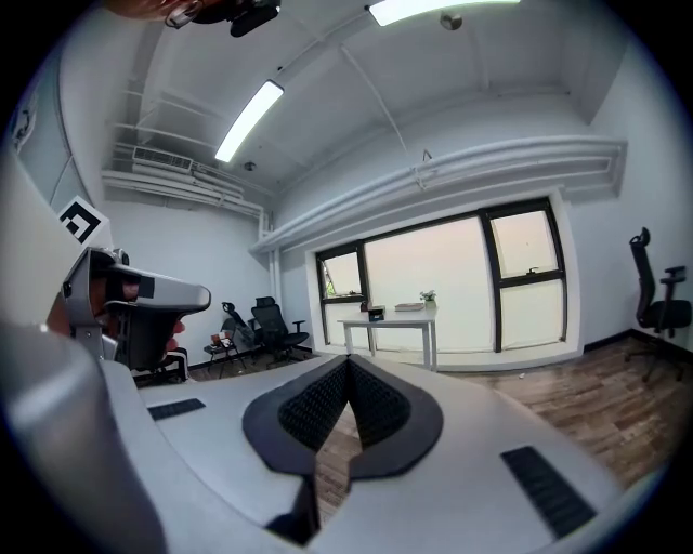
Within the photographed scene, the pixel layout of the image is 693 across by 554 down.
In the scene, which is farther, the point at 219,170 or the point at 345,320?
the point at 219,170

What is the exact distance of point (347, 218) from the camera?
2.245 metres

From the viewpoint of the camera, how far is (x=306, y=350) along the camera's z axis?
9.121 ft

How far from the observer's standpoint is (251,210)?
8.876ft

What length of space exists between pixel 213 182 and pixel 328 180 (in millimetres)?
1979

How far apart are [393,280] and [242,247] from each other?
2.792 metres

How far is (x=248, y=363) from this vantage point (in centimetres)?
224.9

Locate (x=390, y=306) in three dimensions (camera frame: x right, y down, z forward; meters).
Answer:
(0.590, 0.433, 2.264)

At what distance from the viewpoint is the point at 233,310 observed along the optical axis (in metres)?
2.236

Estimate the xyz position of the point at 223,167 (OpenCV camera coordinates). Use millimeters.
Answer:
(-2163, -1891, 2103)

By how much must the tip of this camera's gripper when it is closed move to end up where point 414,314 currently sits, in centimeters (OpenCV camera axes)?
(60.2, 29.3, 130.7)

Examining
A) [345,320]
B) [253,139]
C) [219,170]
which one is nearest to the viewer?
[345,320]

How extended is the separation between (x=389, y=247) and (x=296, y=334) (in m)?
1.897

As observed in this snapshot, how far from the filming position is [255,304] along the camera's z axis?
111.33 inches

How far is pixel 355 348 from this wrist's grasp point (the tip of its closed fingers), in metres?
2.646

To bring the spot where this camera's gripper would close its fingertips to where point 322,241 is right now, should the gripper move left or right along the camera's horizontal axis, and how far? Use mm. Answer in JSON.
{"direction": "left", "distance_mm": 418}

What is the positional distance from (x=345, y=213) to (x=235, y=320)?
227.9 cm

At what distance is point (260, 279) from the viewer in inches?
118.64

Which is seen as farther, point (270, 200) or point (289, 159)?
point (270, 200)

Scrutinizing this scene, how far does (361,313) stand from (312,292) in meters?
1.160

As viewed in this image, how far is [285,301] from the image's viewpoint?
3075mm

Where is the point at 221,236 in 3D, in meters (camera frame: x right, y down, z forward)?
(-2.295, -0.721, 2.474)

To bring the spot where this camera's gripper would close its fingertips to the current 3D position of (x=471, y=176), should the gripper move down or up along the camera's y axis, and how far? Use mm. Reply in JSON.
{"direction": "up", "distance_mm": 1090}

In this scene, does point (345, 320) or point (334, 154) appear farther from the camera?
point (334, 154)

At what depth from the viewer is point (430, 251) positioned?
1966 mm

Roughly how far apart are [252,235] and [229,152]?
1777mm

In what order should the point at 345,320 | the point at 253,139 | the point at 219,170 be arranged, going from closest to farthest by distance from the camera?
the point at 345,320, the point at 253,139, the point at 219,170
